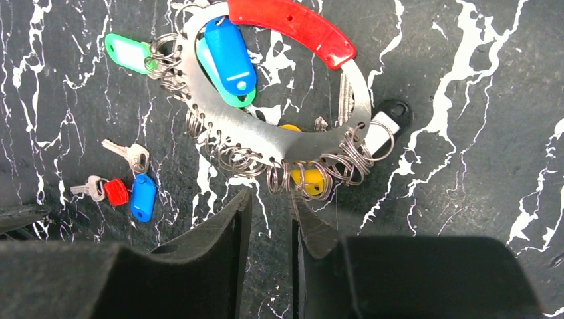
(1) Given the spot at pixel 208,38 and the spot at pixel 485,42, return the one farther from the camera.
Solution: spot at pixel 208,38
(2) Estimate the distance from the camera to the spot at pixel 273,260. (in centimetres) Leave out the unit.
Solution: 21.8
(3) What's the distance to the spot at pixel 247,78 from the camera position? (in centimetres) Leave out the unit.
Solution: 17.7
